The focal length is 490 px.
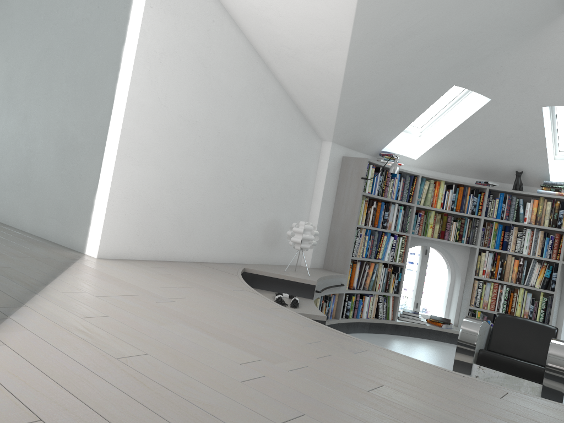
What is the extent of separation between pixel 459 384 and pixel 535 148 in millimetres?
4643

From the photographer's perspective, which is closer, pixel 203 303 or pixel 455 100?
pixel 203 303

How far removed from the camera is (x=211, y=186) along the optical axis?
14.6 ft

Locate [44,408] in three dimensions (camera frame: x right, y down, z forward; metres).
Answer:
(-0.60, 0.53, 1.23)

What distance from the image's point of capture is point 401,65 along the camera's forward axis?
4.57 m

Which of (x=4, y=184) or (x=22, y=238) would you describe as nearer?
(x=22, y=238)

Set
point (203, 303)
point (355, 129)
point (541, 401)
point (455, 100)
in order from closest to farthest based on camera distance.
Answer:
point (541, 401) → point (203, 303) → point (355, 129) → point (455, 100)

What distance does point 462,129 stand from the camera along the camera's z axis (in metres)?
5.87

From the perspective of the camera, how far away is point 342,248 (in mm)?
5675

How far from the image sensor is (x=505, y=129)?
5782 mm

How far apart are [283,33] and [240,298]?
2.41 meters

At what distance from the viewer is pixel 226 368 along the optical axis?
5.78ft

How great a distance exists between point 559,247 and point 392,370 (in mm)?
4793

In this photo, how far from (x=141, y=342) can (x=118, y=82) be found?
97.7 inches

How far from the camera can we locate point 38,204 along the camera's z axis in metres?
4.31

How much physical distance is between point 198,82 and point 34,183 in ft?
5.74

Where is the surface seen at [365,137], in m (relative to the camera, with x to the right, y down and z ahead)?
(0.99, -0.70, 5.77)

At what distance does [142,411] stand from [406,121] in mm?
4922

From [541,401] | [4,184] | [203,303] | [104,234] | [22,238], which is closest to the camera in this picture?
[541,401]

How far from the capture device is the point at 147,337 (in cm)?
196

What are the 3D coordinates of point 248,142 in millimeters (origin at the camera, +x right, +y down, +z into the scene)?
(-324, -525, 4753)

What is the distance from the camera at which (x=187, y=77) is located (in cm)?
409
